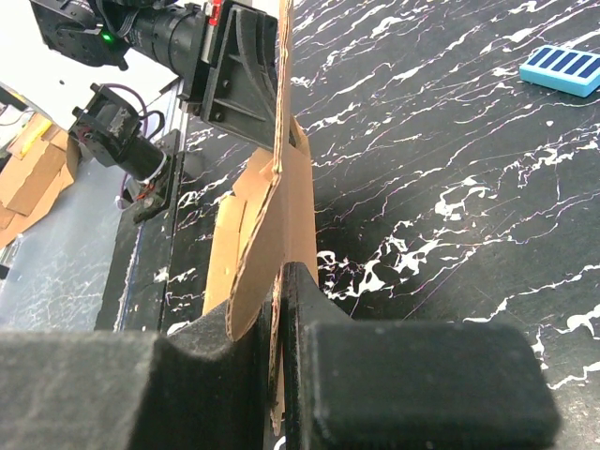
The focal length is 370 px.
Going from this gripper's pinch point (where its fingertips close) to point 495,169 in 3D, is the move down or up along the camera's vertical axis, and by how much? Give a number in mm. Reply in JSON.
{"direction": "up", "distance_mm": 63}

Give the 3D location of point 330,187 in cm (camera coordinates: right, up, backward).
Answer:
(3.0, 4.2, -37.7)

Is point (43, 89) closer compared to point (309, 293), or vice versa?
point (309, 293)

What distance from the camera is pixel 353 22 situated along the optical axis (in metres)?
0.53

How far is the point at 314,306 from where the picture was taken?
9.5 cm

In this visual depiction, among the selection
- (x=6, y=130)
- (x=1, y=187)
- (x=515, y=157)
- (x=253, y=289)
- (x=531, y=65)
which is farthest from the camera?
(x=6, y=130)

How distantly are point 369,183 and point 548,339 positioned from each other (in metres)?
0.19

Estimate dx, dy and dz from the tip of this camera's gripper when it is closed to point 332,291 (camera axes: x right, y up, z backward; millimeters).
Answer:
(35, -36, -160)

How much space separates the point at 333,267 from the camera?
0.32m

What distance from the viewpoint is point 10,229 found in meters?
0.90

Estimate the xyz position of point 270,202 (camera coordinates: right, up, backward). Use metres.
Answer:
(-0.009, 0.007, -0.104)

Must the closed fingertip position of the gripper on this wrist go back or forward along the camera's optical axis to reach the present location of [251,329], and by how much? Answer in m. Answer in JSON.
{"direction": "back", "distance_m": 0.063}

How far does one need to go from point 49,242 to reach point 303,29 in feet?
2.08

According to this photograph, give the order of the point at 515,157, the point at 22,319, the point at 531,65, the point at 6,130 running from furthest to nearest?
the point at 6,130 → the point at 22,319 → the point at 531,65 → the point at 515,157

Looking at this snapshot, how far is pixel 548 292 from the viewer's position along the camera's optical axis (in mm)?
225

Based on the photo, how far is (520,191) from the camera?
268 mm

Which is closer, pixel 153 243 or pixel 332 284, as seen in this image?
pixel 332 284

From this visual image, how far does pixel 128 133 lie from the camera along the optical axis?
0.53m

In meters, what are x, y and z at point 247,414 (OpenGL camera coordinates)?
(-0.011, -0.040, -0.080)

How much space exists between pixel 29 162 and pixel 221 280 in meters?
0.81

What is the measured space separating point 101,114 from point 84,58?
149 millimetres

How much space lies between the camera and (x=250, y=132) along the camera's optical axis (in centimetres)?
32.9

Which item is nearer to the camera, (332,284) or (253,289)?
(253,289)

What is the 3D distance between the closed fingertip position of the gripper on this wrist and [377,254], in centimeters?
17.2

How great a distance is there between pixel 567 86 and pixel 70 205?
0.85 metres

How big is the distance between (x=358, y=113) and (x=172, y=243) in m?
0.29

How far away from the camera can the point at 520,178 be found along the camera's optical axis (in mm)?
273
